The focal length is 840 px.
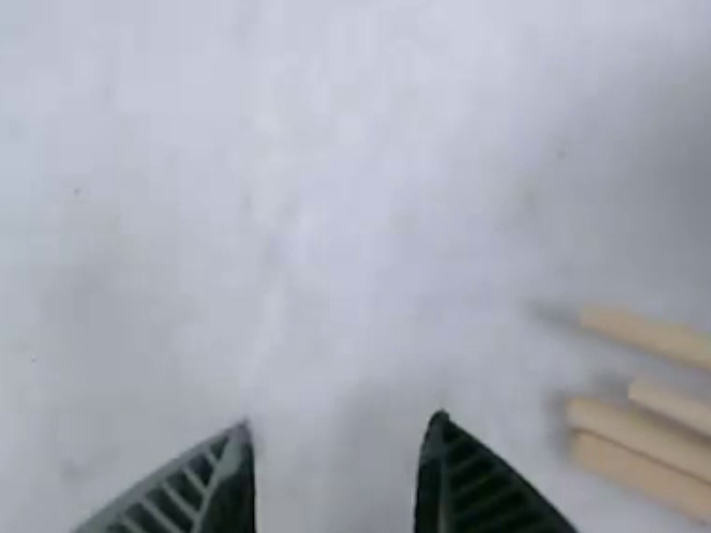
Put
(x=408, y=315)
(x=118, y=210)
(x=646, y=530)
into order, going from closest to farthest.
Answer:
1. (x=646, y=530)
2. (x=408, y=315)
3. (x=118, y=210)

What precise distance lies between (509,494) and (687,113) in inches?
3.46

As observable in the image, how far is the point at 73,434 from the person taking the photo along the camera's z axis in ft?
0.559

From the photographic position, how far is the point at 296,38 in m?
0.195

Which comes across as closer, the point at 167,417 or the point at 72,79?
the point at 167,417

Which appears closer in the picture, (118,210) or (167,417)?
(167,417)

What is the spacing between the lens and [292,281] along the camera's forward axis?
170 mm

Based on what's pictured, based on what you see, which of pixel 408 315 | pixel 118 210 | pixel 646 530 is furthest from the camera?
pixel 118 210

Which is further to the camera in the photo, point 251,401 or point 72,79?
point 72,79

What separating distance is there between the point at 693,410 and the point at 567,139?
0.187ft

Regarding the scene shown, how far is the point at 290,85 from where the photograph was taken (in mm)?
190

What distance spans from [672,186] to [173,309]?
10.0 cm

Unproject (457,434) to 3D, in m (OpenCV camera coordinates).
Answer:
(0.015, 0.024, 0.123)

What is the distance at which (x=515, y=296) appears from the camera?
0.157 m

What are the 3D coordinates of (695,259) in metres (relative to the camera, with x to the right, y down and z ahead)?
(0.058, -0.001, 0.151)

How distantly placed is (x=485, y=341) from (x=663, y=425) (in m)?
0.032

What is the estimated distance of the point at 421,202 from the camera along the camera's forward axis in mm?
169

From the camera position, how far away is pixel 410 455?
15.1 centimetres

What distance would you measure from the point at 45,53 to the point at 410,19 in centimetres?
9.7

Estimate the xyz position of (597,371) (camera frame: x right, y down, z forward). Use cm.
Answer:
(4.1, 1.8, 14.8)

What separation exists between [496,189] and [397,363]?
3.9 cm

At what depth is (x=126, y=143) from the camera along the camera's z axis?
0.646 ft

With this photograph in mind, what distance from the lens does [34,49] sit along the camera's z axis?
0.218 meters
